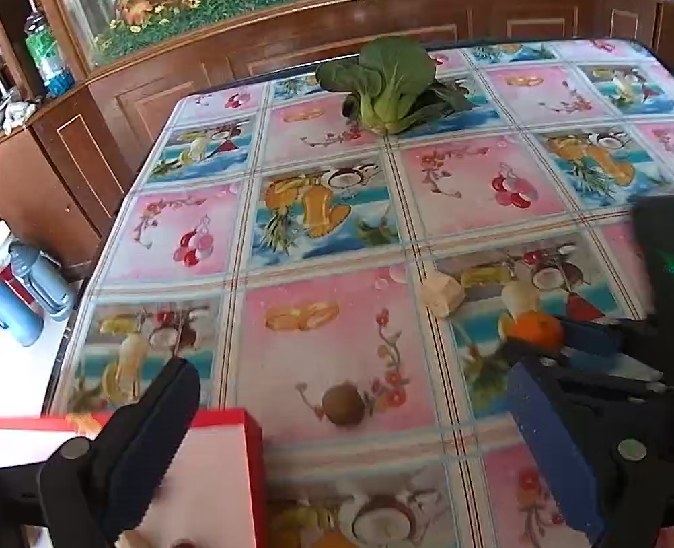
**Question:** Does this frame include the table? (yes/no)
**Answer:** yes

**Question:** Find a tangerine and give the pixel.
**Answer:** 537,327

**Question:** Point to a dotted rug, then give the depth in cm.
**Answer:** I can't answer that: there isn't a dotted rug in the photo.

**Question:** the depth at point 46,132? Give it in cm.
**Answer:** around 104.7 cm

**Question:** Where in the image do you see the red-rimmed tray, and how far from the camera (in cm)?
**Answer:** 249,495, 17.8 cm

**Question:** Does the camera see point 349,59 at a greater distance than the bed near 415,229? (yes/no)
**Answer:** I can't spot any bed.

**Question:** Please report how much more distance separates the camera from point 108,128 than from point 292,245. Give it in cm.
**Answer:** around 87.9 cm

